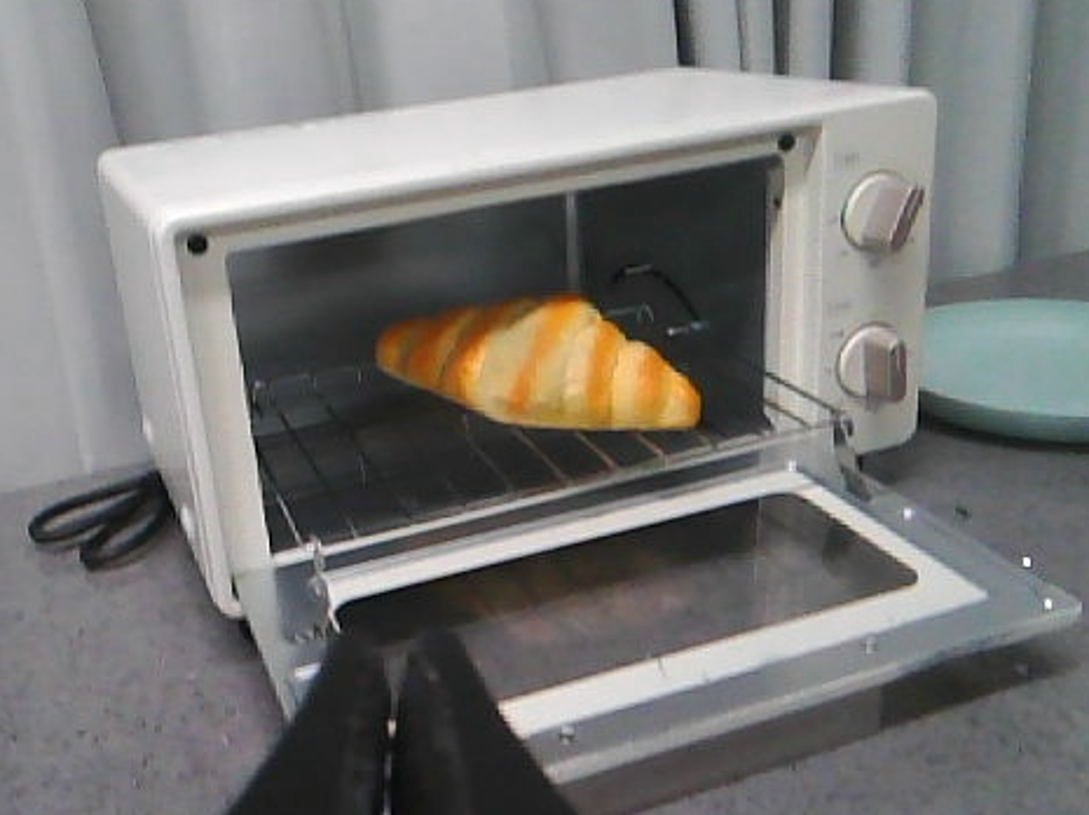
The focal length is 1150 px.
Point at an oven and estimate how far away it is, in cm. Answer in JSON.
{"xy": [668, 591], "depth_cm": 52.1}
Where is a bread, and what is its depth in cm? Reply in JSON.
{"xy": [528, 361], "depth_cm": 49.7}
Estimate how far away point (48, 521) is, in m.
0.64
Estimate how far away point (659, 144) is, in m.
0.47
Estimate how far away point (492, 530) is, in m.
0.51
